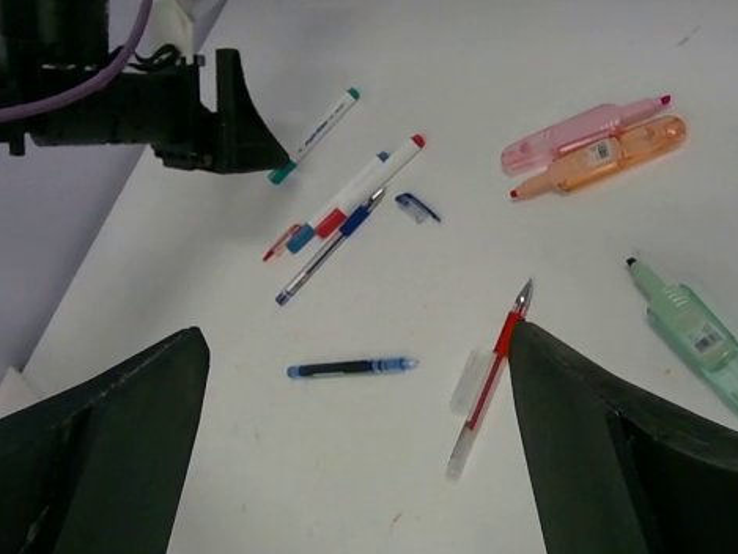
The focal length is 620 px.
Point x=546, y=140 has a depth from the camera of 43.2 centimeters.
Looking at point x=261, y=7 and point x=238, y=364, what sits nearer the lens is point x=238, y=364.
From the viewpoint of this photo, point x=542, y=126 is 44.9 centimeters away.
